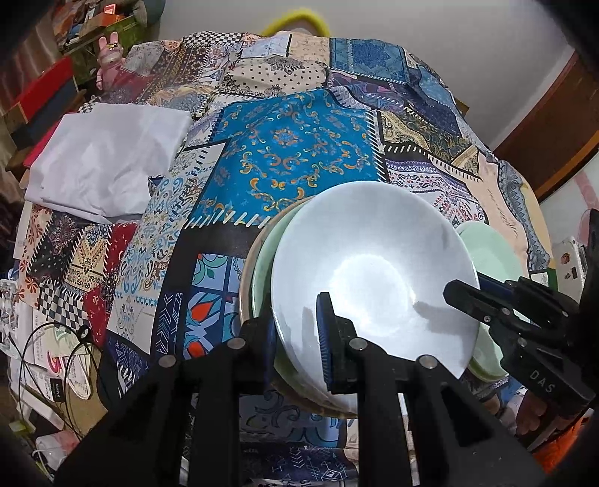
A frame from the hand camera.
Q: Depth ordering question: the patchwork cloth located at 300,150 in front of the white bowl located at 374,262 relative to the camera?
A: no
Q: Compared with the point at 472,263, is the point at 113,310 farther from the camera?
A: yes
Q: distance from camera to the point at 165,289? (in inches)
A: I'd say 6.8 in.
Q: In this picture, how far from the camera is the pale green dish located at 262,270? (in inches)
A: Roughly 4.7 in from the viewpoint.
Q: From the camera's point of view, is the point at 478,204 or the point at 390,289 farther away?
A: That would be the point at 478,204.
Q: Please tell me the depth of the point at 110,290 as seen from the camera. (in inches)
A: Estimated at 9.5 in.
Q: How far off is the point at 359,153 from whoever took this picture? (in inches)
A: 10.8 in, roughly.
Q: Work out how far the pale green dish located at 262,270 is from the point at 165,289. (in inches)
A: The distance is about 4.5 in.
